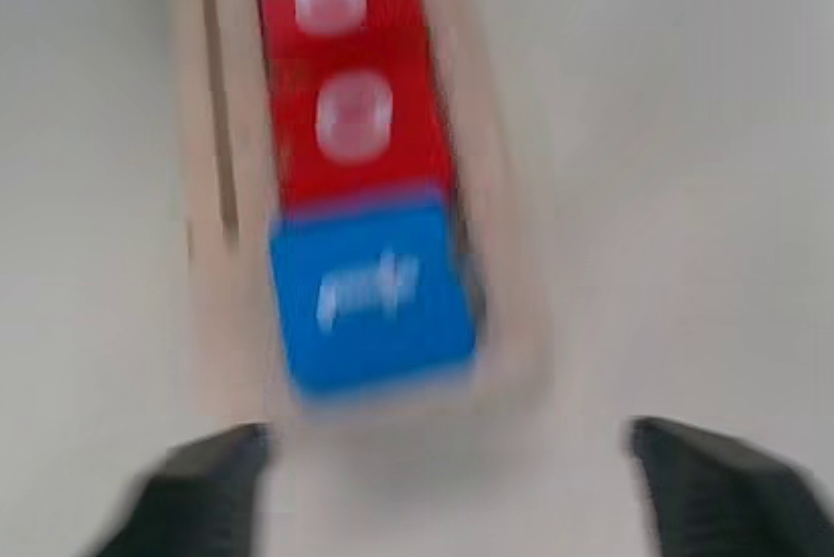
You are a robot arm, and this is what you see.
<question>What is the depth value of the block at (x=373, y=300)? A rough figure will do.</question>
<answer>approximately 12 cm</answer>
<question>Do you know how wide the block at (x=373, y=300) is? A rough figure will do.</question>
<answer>approximately 3 cm</answer>
